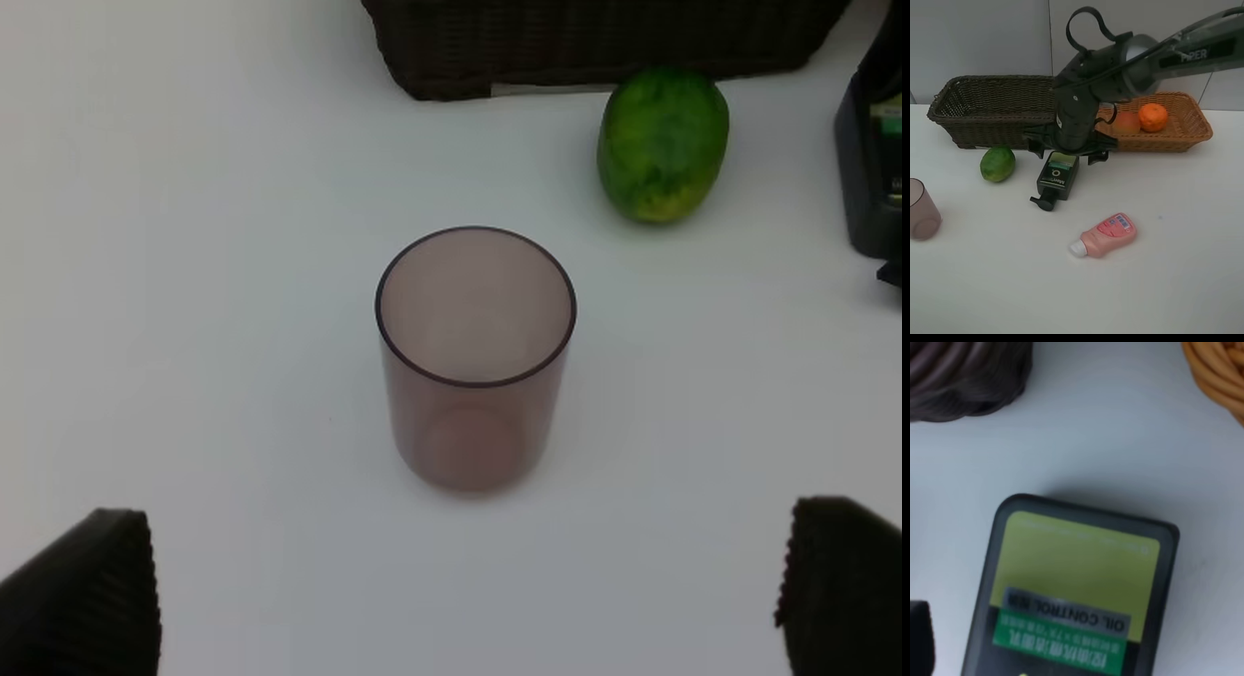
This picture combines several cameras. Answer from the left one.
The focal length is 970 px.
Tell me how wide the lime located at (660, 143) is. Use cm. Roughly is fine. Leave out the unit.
6

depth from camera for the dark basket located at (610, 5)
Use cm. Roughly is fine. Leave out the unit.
50

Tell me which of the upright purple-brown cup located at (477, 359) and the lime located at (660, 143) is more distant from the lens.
lime

